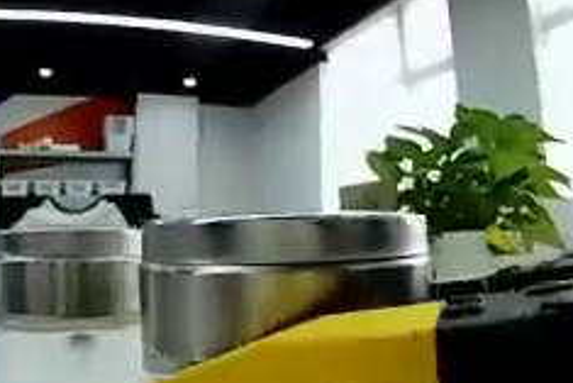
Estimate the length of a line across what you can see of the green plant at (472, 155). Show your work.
True size ≈ 21.8 cm
Endpoints: (460, 230), (481, 109)
Size in pixels = sqrt((481 - 460)^2 + (230 - 109)^2) = 123 px
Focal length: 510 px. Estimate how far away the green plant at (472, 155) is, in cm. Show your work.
Depth = focal length * true size / size in pixels = 510 * 21.8 / 123 = 90.4 cm
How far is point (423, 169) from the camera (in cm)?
89.2
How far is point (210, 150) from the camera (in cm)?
545.9
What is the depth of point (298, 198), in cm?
486.5
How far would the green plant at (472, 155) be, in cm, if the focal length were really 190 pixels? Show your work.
Depth = focal length * true size / size in pixels = 190 * 21.8 / 123 = 33.7 cm
